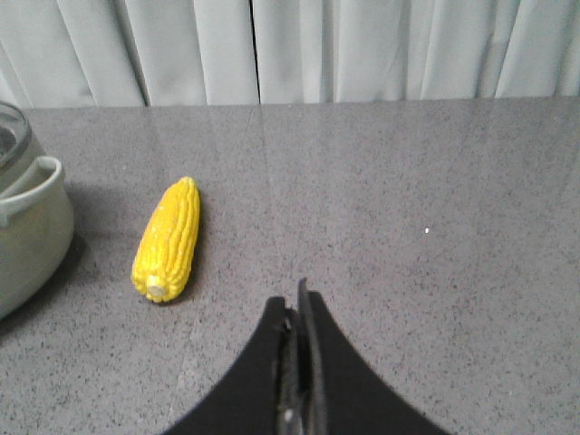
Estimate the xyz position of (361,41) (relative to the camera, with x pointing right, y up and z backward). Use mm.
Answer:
(112, 251, -679)

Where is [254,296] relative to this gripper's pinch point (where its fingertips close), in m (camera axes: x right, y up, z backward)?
(-0.034, -0.052, -0.302)

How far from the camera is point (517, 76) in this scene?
0.70m

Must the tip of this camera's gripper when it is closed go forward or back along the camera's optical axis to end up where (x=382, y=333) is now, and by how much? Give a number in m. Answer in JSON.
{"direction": "forward", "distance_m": 0.263}

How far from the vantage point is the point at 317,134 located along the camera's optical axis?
2.162 feet

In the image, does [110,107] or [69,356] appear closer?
[69,356]

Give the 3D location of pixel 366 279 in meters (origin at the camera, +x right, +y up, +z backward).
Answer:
(0.076, -0.070, -0.428)

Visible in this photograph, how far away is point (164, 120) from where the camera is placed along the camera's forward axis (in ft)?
2.37

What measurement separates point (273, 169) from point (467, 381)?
346 mm

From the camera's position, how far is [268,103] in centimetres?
75.3

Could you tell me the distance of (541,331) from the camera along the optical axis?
37.3cm

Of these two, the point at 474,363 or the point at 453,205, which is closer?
the point at 474,363

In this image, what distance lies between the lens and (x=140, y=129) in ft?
2.29

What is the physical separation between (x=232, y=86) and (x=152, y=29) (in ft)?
0.48

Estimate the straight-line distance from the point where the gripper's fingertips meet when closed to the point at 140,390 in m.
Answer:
0.28

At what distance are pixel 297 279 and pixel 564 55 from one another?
1.852 feet

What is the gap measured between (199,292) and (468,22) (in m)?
0.54

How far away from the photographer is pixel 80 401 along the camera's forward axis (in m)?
0.34

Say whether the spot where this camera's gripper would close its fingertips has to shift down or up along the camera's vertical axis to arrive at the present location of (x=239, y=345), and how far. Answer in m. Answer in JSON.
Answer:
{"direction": "down", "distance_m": 0.085}

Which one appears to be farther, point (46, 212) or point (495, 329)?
point (46, 212)

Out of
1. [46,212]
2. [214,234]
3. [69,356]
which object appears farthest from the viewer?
[214,234]

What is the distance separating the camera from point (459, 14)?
25.46 inches

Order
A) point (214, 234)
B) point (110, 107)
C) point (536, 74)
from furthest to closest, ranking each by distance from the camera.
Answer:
point (110, 107) → point (536, 74) → point (214, 234)

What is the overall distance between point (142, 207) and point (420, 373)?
35.7 cm

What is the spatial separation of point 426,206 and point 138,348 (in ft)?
1.11

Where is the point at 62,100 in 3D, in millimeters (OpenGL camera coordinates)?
(-383, 181, -765)

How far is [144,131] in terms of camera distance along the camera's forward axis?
0.69 metres
